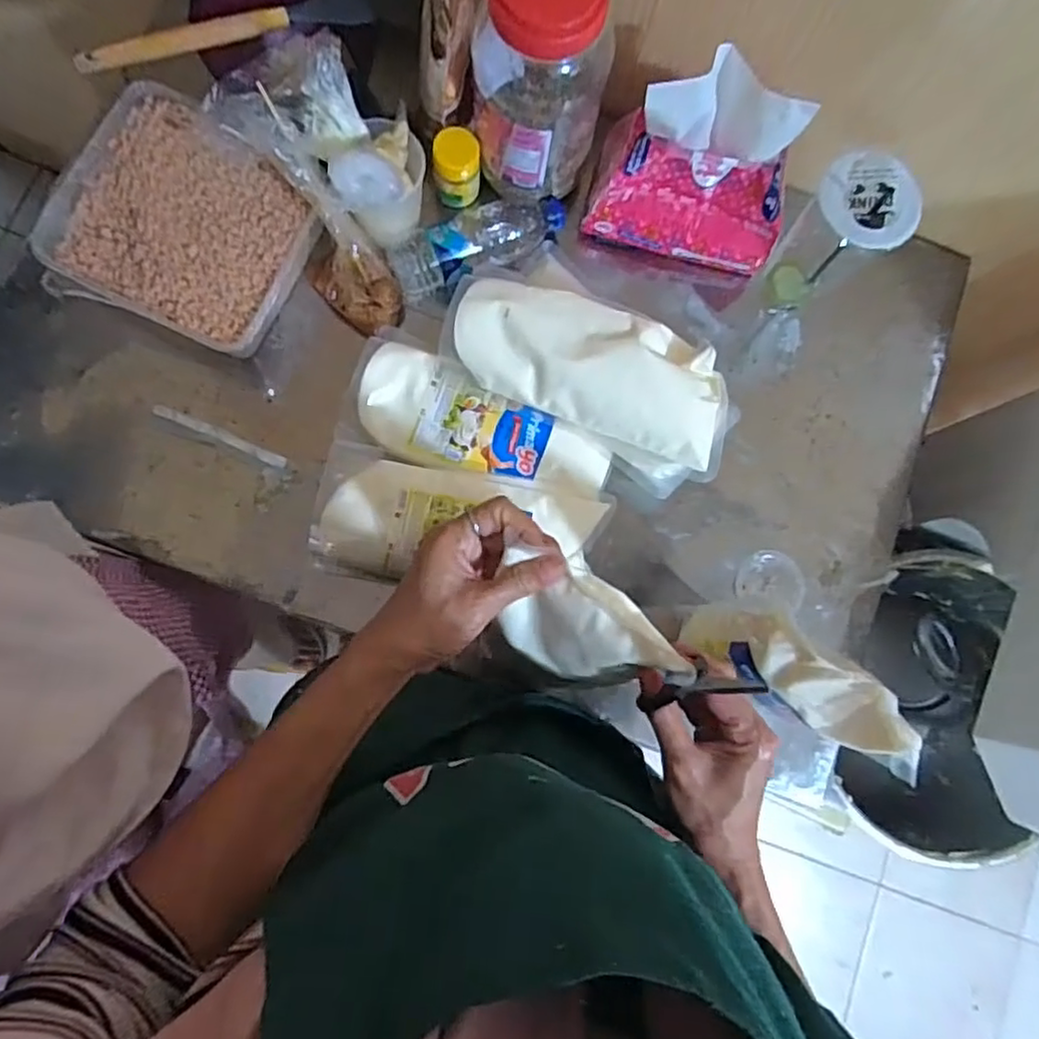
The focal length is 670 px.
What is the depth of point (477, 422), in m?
0.598
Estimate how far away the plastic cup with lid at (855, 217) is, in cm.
63.0
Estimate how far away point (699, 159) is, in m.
0.570
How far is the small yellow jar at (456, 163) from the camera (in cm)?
66.1
